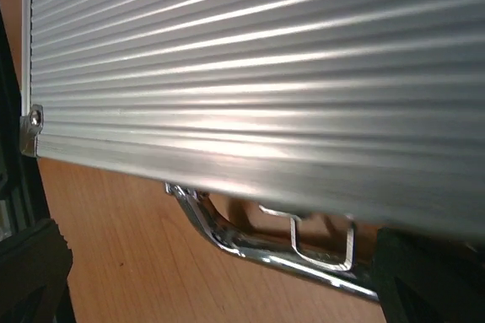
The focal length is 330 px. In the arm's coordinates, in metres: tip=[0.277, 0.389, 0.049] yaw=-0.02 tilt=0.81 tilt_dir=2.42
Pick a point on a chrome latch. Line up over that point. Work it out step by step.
Chrome latch: pixel (294, 234)
Going straight down, the gripper lands at: (284, 213)
Gap right in the picture ≈ 0.005 m
Gap up in the picture ≈ -0.007 m
Picture right, in the arm's axes = (cos(yaw), sin(yaw)) = (cos(-0.02), sin(-0.02)) = (1.000, -0.020)
Picture up, in the arm's axes = (-sin(yaw), cos(yaw)) = (0.020, 1.000)
Move = gap right × picture right + gap up × picture up = 0.005 × (1.000, -0.020) + (-0.007) × (0.020, 1.000) = (0.005, -0.007) m
New position = tip + move = (0.277, 0.389) + (0.005, -0.007) = (0.282, 0.382) m
Distance to move = √(0.005² + (-0.007)²) = 0.009 m
Lined up before the move (within 0.02 m)? 0.009 < 0.02, so yes
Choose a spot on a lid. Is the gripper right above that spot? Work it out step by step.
Lid: pixel (240, 45)
Going straight down, the gripper lands at: (284, 213)
Gap right in the picture ≈ 0.020 m, after correcting for the viewing angle (in raw pixels, the point is left of the landing spot)
Gap up in the picture ≈ 0.048 m
Picture right, in the arm's axes = (cos(yaw), sin(yaw)) = (cos(-0.02), sin(-0.02)) = (1.000, -0.020)
Picture up, in the arm's axes = (-sin(yaw), cos(yaw)) = (0.020, 1.000)
Move = gap right × picture right + gap up × picture up = 0.020 × (1.000, -0.020) + 0.048 × (0.020, 1.000) = (0.021, 0.048) m
New position = tip + move = (0.277, 0.389) + (0.021, 0.048) = (0.298, 0.437) m
Distance to move = √(0.021² + 0.048²) = 0.052 m
Lined up (within 0.02 m)? 0.052 ≥ 0.02, so no
